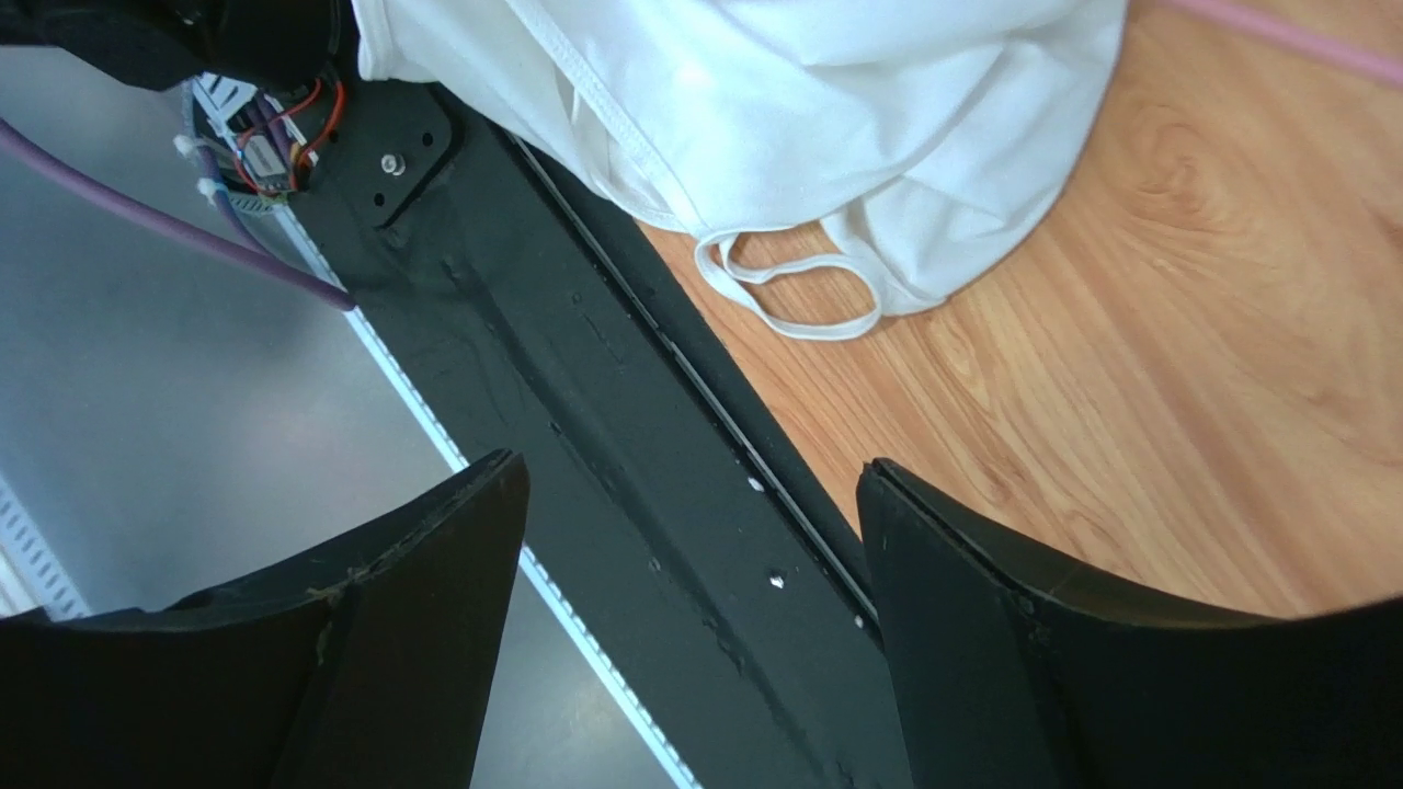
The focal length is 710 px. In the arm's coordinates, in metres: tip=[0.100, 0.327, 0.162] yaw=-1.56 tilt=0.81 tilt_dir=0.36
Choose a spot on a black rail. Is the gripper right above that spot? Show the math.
Black rail: pixel (626, 427)
Spot straight below the gripper: (818, 386)
Error right in the picture ≈ -0.087 m
Error up in the picture ≈ -0.022 m
Picture right, in the arm's axes = (cos(yaw), sin(yaw)) = (cos(-1.56), sin(-1.56)) = (0.011, -1.000)
Picture up, in the arm's axes = (-sin(yaw), cos(yaw)) = (1.000, 0.011)
Move = error right × picture right + error up × picture up = -0.087 × (0.011, -1.000) + (-0.022) × (1.000, 0.011) = (-0.023, 0.087) m
Goal = tip + move = (0.100, 0.327) + (-0.023, 0.087) = (0.077, 0.414) m
Length of the move = √((-0.023)² + 0.087²) = 0.090 m
Lined up (within 0.02 m)? 0.090 ≥ 0.02, so no
